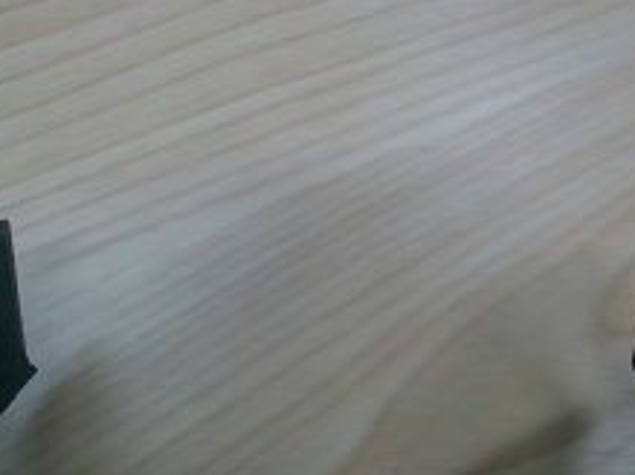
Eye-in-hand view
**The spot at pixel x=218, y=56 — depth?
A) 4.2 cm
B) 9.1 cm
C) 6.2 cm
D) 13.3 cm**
D) 13.3 cm

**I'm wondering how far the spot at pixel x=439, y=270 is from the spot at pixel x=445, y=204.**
1.4 cm.

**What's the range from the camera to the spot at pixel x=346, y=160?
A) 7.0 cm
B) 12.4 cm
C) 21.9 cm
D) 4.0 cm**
B) 12.4 cm

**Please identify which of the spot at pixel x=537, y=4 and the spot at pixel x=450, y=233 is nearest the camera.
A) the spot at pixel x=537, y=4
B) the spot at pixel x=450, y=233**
B) the spot at pixel x=450, y=233

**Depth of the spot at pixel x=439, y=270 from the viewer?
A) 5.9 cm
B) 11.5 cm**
B) 11.5 cm

